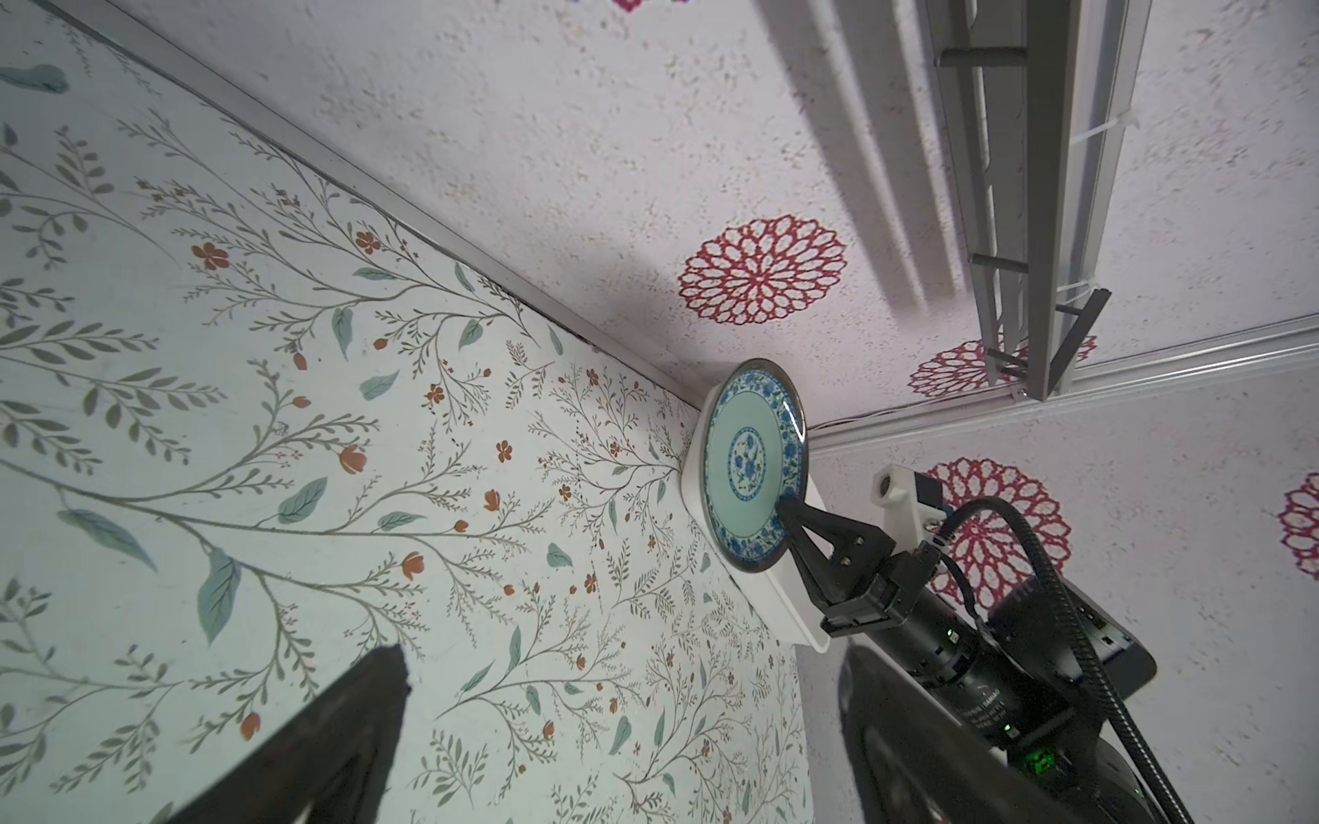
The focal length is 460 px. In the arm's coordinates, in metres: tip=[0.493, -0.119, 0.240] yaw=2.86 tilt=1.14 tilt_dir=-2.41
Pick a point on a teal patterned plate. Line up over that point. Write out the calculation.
Teal patterned plate: at (753, 461)
Where the gripper would land: (256, 647)
Offset right in the picture ≈ 0.260 m
Offset up in the picture ≈ 0.121 m
Picture right, in the arm's axes = (cos(yaw), sin(yaw)) = (cos(2.86), sin(2.86)) = (-0.961, 0.278)
Picture up, in the arm's axes = (-sin(yaw), cos(yaw)) = (-0.278, -0.961)
Move = offset right · picture right + offset up · picture up = 0.260 · (-0.961, 0.278) + 0.121 · (-0.278, -0.961) = (-0.283, -0.044) m
Goal = tip + move = (0.493, -0.119) + (-0.283, -0.044) = (0.210, -0.163) m
Distance to move = √((-0.283)² + (-0.044)²) = 0.286 m
Lined up before moving (within 0.02 m)? 0.286 ≥ 0.02, so no
